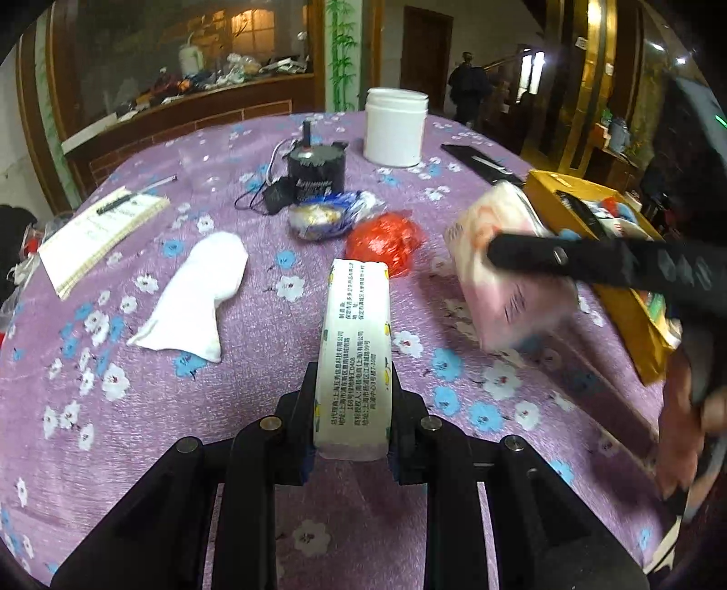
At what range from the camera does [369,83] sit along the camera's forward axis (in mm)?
971

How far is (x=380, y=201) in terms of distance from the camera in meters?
0.267

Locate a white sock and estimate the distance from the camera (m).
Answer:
(195, 291), 0.155 m

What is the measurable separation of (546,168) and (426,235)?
2.049m

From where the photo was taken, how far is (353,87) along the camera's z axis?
1.020 meters

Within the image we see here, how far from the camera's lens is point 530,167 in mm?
415

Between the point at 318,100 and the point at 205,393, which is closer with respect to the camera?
the point at 205,393

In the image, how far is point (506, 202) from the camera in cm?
12.9

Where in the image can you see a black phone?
(477, 158)

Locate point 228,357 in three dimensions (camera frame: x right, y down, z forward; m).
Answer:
(-0.072, 0.035, 0.154)

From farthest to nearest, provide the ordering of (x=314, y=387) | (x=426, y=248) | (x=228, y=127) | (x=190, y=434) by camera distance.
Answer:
(x=228, y=127) → (x=426, y=248) → (x=190, y=434) → (x=314, y=387)

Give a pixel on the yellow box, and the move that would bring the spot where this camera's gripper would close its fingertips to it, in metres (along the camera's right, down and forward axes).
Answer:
[553, 206], offset (0.239, -0.142, 0.122)

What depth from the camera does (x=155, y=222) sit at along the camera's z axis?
0.257 metres

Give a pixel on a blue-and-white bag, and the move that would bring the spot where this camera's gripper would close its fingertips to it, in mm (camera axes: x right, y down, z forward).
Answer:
(327,215), offset (-16, -95, 68)

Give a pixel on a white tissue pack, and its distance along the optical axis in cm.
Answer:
(357, 354), 9.3 cm

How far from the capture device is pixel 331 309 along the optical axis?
0.344 ft

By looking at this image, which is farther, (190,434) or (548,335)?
(548,335)

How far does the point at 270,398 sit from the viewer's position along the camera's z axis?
5.47 inches

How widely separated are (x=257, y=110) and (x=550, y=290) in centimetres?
113.7

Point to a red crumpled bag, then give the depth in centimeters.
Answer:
(384, 240), 18.5 centimeters

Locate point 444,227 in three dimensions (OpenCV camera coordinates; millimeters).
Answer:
(88, -65, 244)

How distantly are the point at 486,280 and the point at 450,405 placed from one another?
2.71 inches

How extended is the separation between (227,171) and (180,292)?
0.256m
